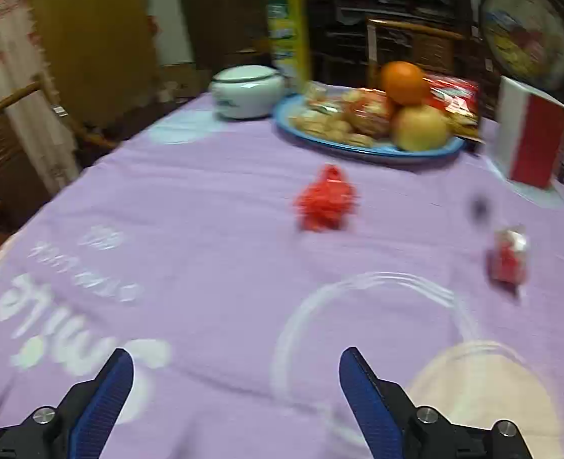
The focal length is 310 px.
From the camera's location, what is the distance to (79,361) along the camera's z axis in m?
0.188

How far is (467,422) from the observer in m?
0.146

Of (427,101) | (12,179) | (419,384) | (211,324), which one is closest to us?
(419,384)

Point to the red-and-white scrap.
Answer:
[508,255]

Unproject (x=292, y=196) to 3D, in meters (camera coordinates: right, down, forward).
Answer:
(0.012, -0.036, 0.340)

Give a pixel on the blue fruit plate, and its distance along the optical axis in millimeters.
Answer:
(367, 154), 379 millimeters

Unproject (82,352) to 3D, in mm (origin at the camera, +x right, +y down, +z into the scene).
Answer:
(-157, 95, 195)

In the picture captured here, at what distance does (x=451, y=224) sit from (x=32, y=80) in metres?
1.940

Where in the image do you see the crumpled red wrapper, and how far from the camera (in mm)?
(326, 199), 277 mm

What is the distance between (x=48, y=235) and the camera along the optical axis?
31.5cm

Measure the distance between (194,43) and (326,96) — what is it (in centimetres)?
205.7

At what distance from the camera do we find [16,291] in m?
0.246

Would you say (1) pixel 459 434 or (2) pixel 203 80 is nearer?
(1) pixel 459 434

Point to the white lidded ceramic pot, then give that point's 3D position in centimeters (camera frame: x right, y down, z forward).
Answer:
(248,92), at (-5.1, -24.3, 50.9)

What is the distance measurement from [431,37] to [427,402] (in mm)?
1372

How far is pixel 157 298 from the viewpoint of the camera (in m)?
0.238

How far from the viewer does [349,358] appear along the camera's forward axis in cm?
10.5

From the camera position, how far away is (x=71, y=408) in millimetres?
61

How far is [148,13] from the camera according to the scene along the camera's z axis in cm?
190.4

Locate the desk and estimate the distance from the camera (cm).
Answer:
(216, 280), 25.1 cm

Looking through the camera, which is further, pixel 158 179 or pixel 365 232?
pixel 158 179

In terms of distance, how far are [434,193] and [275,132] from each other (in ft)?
0.869
